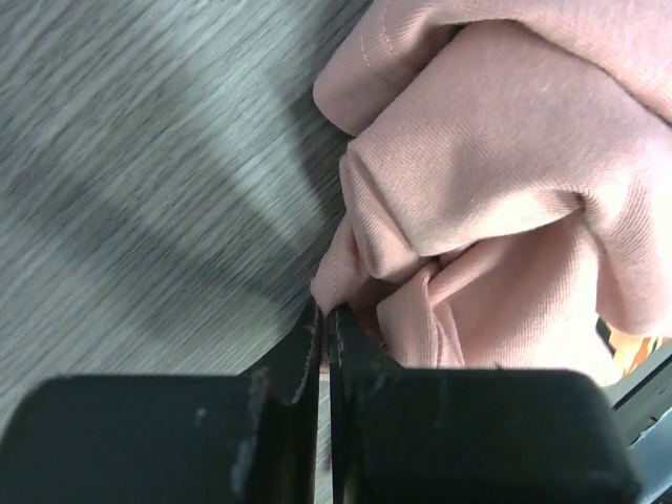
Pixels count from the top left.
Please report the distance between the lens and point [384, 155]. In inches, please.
3.8 in

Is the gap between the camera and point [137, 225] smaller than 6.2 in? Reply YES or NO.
YES

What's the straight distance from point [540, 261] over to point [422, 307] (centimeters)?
3.4 cm

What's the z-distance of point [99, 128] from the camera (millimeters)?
95 mm

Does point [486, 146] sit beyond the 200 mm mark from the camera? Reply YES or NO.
NO

